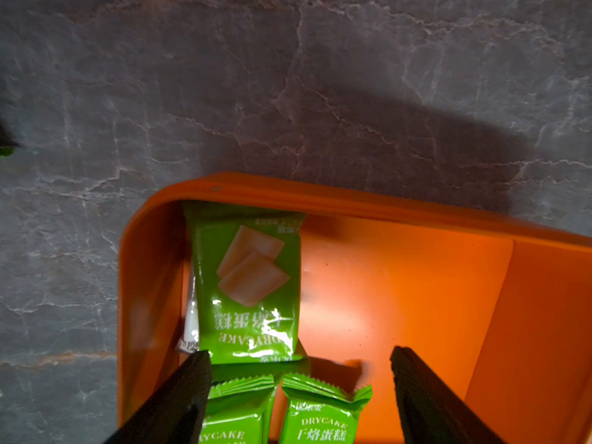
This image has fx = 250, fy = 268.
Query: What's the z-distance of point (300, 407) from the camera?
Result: approx. 13.8 cm
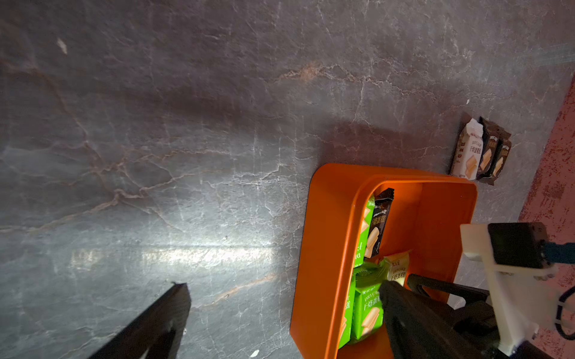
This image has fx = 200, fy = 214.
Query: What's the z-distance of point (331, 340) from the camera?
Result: approx. 15.5 cm
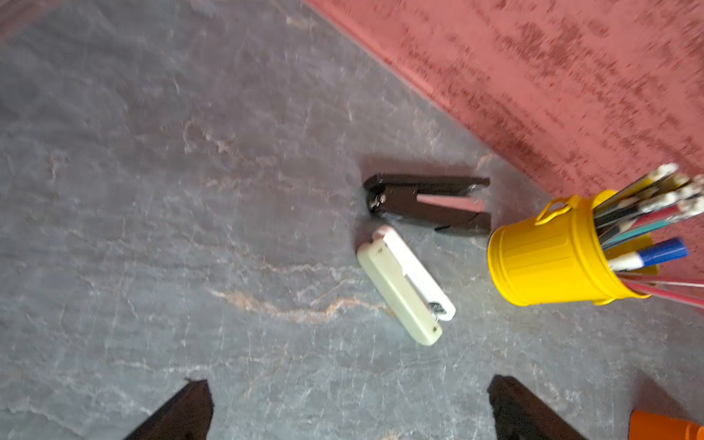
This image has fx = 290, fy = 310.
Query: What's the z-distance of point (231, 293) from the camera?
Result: approx. 23.0 cm
